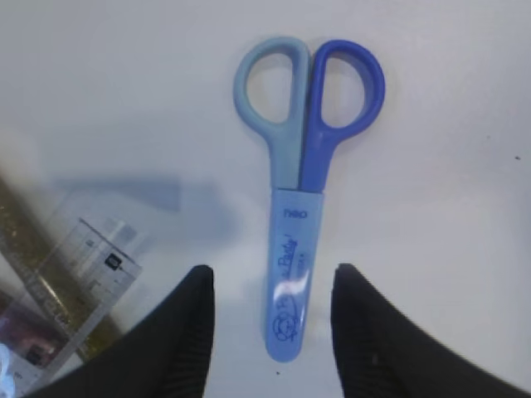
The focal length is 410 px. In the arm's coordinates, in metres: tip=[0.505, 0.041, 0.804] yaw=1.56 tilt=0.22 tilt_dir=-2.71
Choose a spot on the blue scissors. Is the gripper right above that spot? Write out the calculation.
Blue scissors: pixel (299, 191)
Where the gripper would land: (282, 262)
Gap right in the image ≈ 0.006 m
Gap up in the image ≈ 0.027 m
Image right, in the arm's axes = (cos(yaw), sin(yaw)) = (cos(1.56), sin(1.56)) = (0.011, 1.000)
Image up, in the arm's axes = (-sin(yaw), cos(yaw)) = (-1.000, 0.011)
Move = gap right · image right + gap up · image up = 0.006 · (0.011, 1.000) + 0.027 · (-1.000, 0.011) = (-0.027, 0.006) m
Goal = tip + move = (0.505, 0.041) + (-0.027, 0.006) = (0.478, 0.047) m
Distance to move = √((-0.027)² + 0.006²) = 0.028 m
Lined up (within 0.02 m)? 0.028 ≥ 0.02, so no
